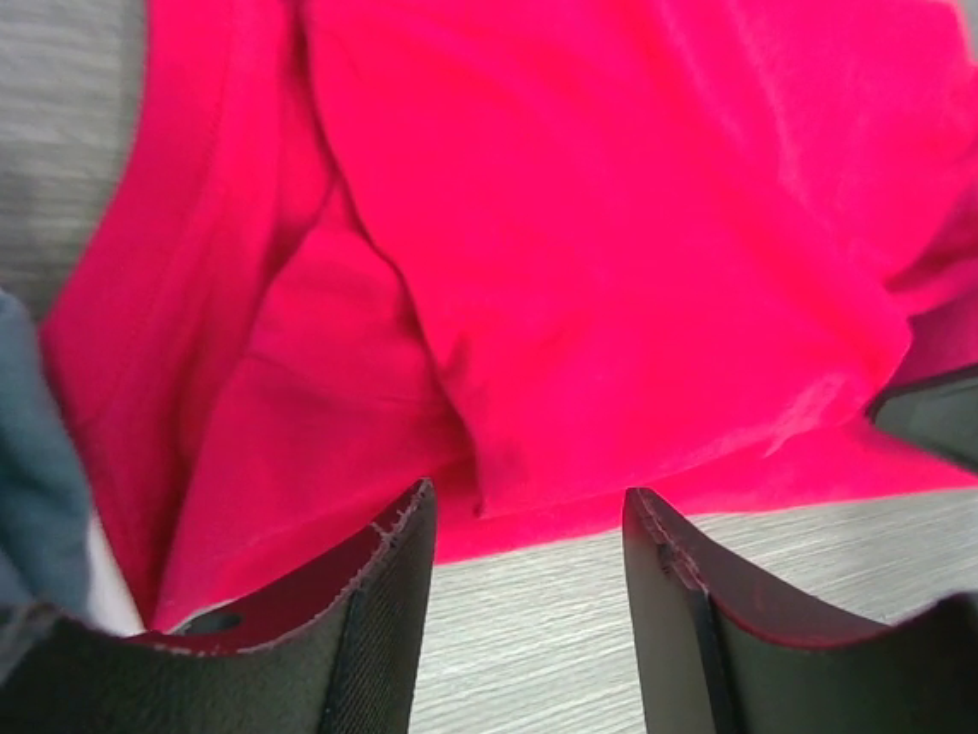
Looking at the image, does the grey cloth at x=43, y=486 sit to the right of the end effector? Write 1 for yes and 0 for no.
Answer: 0
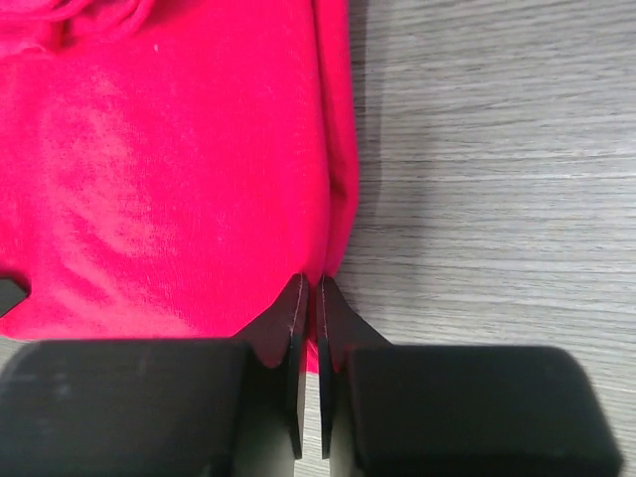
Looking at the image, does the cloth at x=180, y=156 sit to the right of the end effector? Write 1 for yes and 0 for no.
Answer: 0
